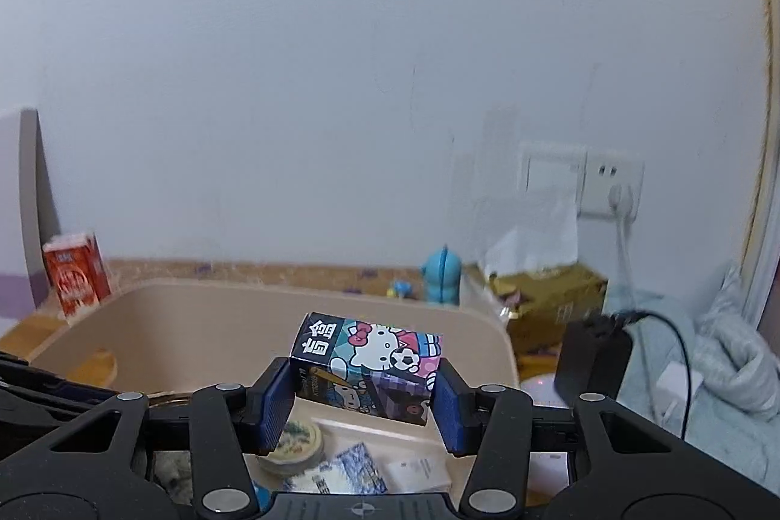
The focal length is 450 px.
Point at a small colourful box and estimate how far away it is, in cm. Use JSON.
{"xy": [354, 365], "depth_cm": 13.1}
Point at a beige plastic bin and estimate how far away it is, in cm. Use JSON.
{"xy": [173, 335], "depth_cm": 36.0}
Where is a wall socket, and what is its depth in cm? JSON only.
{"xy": [606, 168], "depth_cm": 52.2}
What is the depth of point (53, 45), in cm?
56.2
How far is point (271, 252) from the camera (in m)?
0.658
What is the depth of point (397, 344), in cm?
13.7
